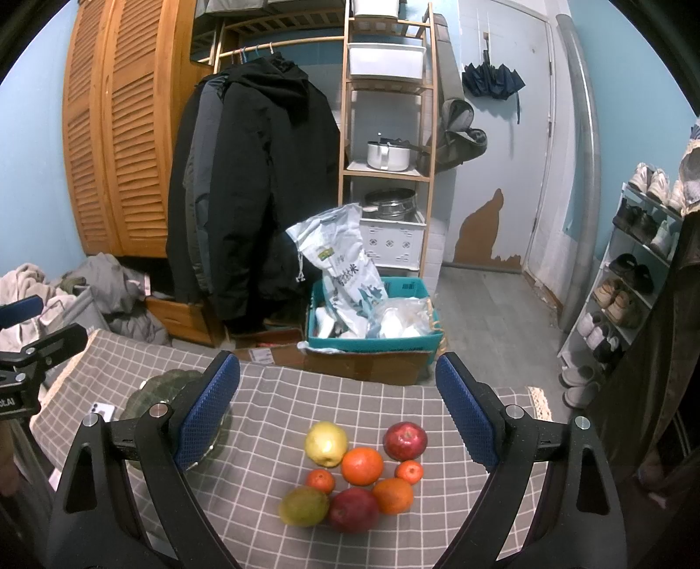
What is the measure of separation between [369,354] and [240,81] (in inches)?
31.75

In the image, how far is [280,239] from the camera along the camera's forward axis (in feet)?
2.39

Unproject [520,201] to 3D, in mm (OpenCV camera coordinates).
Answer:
(1199, -541, 1427)

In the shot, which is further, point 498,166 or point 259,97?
point 498,166

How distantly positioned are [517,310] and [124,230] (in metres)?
1.98

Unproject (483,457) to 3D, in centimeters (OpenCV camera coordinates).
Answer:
(4.5, 5.4, 6.2)

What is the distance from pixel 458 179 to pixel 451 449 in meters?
1.50

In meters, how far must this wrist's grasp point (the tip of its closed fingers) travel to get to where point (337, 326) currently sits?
0.63

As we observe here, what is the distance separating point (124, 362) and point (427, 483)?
71.5 cm

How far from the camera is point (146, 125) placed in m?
0.59

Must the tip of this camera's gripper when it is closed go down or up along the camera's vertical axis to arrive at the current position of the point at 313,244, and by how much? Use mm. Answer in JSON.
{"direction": "up", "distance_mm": 131}

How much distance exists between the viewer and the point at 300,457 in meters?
0.38

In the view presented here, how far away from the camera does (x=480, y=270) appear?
67.31 inches

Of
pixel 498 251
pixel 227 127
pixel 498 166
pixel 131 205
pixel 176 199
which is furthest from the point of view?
pixel 498 251

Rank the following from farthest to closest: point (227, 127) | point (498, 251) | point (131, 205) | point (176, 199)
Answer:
point (498, 251), point (131, 205), point (176, 199), point (227, 127)

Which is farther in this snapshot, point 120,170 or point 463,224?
point 463,224

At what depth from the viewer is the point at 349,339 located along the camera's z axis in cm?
64.8

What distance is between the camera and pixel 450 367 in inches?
3.80

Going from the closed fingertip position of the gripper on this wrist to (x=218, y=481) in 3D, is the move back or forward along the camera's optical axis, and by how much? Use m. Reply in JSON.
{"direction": "forward", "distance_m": 0.172}

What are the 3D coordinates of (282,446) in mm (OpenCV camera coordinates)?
(-93, 273, 387)

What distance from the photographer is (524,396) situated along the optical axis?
1.389ft

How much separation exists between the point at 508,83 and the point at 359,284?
4.504ft

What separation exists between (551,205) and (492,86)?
85.2cm

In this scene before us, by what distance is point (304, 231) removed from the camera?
0.64 meters

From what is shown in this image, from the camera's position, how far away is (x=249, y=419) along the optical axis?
0.42 meters

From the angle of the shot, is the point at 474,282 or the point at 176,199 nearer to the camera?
the point at 176,199

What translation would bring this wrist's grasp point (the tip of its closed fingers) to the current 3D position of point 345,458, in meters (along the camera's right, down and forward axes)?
(0.010, 0.226, 0.216)
